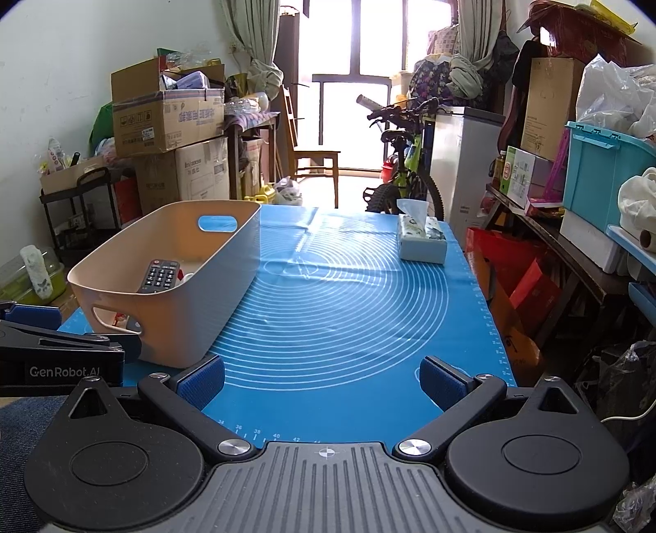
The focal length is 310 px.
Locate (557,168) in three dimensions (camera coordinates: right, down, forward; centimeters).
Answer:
(76.4, -40.0, 74.9)

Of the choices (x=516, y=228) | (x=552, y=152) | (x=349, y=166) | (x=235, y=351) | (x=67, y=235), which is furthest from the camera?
(x=349, y=166)

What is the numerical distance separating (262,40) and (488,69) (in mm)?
1565

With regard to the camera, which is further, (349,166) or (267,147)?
(349,166)

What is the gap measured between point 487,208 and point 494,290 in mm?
759

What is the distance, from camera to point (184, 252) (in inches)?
21.73

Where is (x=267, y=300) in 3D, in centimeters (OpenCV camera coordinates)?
(-9.3, 1.8, 46.3)

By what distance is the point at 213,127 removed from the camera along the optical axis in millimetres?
1173

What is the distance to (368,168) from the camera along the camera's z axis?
3.27 metres

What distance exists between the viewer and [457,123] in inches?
54.99

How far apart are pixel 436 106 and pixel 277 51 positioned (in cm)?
148.0

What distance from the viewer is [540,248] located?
1000 mm

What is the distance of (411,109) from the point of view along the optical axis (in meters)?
1.39

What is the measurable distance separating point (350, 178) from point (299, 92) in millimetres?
1098

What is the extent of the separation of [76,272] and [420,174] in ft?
5.06

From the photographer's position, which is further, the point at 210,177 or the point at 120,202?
the point at 210,177

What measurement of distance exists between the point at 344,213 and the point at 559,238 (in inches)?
26.48

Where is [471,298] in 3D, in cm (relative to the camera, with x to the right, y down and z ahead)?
(24.2, 1.7, 47.8)

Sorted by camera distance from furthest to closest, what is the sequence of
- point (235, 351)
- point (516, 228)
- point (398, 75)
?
1. point (398, 75)
2. point (516, 228)
3. point (235, 351)

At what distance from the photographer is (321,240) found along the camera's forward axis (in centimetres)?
65.1

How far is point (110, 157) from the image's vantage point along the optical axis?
3.308 ft

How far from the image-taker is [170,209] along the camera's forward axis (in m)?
0.51

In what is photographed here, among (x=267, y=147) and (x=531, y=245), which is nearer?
(x=531, y=245)
